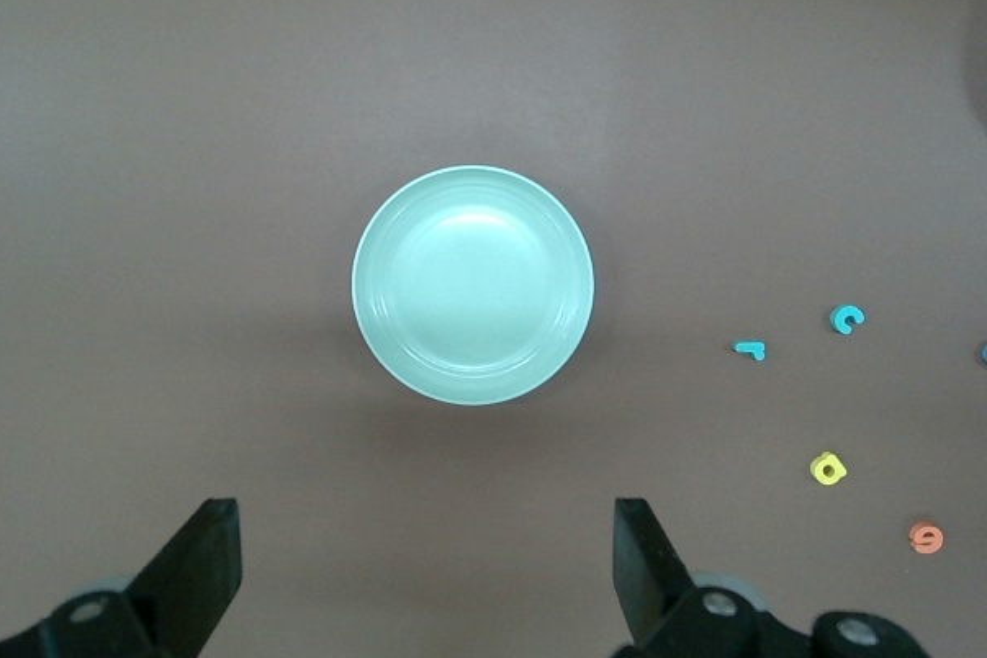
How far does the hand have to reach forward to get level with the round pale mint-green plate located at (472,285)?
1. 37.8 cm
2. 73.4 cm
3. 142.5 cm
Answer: 1. 37.8 cm
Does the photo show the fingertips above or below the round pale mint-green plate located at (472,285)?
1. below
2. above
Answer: 1. below
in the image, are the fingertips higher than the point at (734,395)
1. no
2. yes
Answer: 1. no
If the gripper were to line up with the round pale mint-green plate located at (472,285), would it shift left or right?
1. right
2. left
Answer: 1. right
